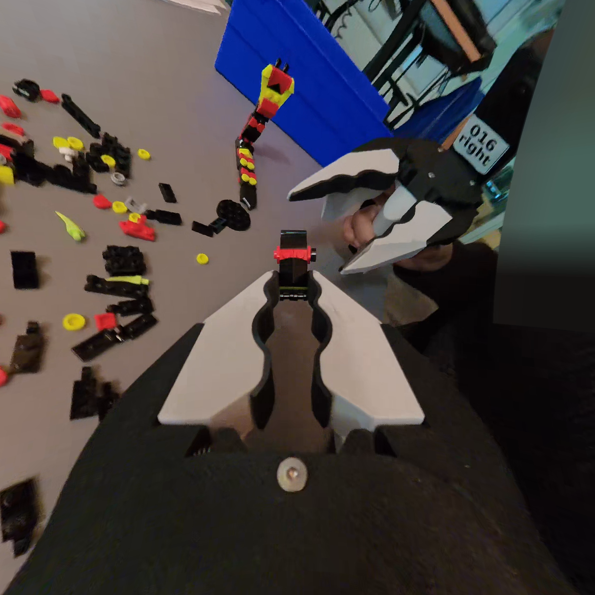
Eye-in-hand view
is the point at (29, 271) closer than 5 centimetres to the camera
1. No 2. Yes
1. No
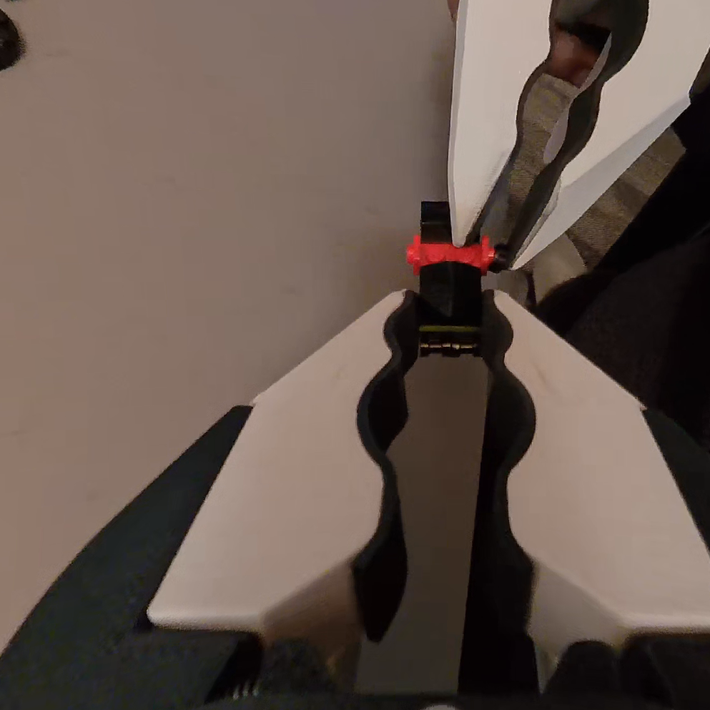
is the point at (503, 353) closer than 6 centimetres to the camera
1. Yes 2. No
2. No
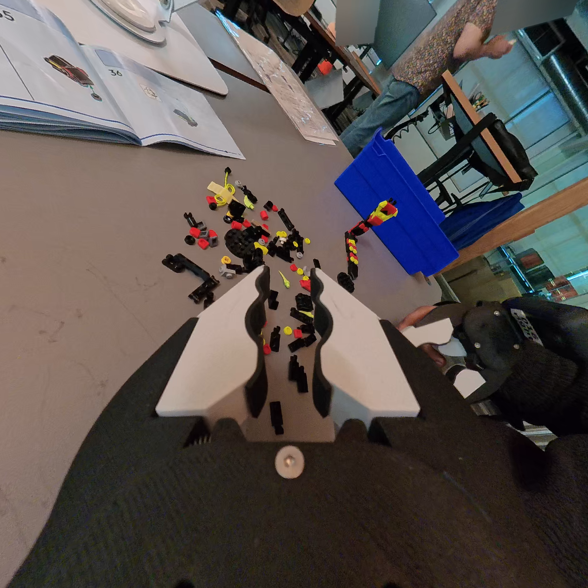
is the point at (507, 273) closer than 810 centimetres to the camera
1. Yes 2. No
1. Yes
